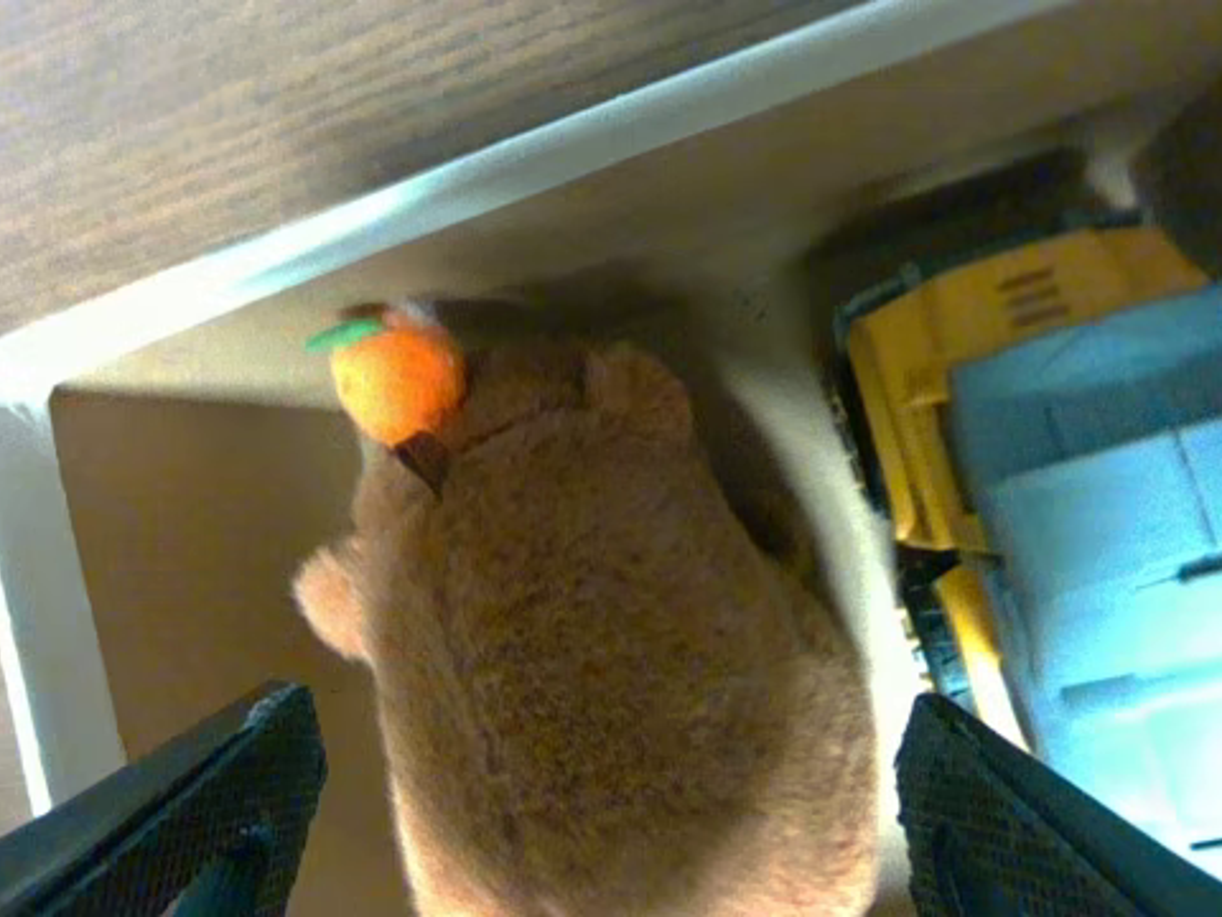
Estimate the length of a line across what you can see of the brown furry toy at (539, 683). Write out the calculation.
Real span ≈ 6.3 cm
Endpoints: (384, 744), (797, 583)
Apparent span = √((797 − 384)² + (744 − 583)²) = 443 px
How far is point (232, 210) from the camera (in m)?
0.215
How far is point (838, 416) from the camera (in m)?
0.167
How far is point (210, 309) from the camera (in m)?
0.106
